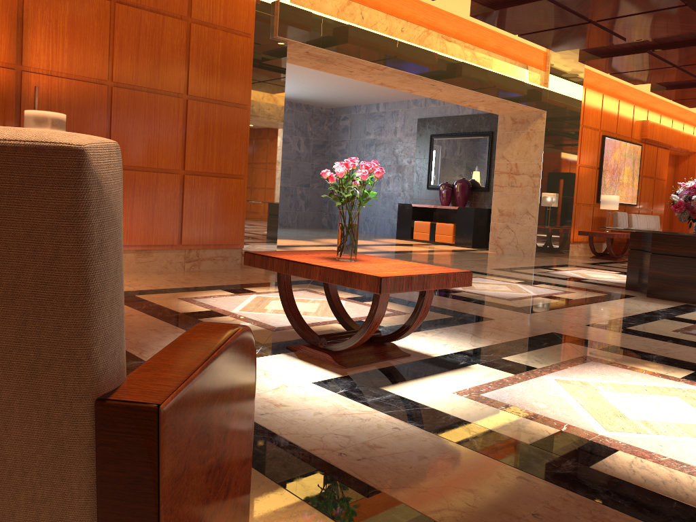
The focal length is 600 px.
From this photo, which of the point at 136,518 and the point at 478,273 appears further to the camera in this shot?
the point at 478,273

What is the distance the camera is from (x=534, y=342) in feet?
13.3

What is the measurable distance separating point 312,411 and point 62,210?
1848 mm

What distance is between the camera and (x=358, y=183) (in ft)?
11.7

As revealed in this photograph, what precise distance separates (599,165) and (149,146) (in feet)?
33.2

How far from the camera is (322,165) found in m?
17.5

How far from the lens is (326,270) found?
10.2 ft

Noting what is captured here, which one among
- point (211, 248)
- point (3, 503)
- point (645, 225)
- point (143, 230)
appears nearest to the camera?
point (3, 503)

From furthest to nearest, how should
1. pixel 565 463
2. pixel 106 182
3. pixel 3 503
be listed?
pixel 565 463 > pixel 3 503 > pixel 106 182

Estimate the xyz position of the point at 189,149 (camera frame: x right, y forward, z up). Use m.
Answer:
(-1.70, 6.46, 0.94)

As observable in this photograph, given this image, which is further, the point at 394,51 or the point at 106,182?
the point at 394,51

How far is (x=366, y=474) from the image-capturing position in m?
1.96

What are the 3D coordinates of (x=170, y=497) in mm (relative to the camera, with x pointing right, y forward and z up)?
(-277, 943, -409)

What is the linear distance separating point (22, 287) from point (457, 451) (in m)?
1.72

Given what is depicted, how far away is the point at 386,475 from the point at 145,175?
16.2ft

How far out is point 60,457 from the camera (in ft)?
3.01

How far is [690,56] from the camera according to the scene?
8.88 meters

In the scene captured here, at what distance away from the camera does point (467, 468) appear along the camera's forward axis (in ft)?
6.71

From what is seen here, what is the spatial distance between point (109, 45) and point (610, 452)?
18.1ft

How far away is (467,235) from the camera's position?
12.8 m

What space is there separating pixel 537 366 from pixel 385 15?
20.3 feet

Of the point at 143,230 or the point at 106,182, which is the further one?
the point at 143,230

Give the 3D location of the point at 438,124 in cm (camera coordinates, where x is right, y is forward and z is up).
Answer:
(217, 1441, 268)
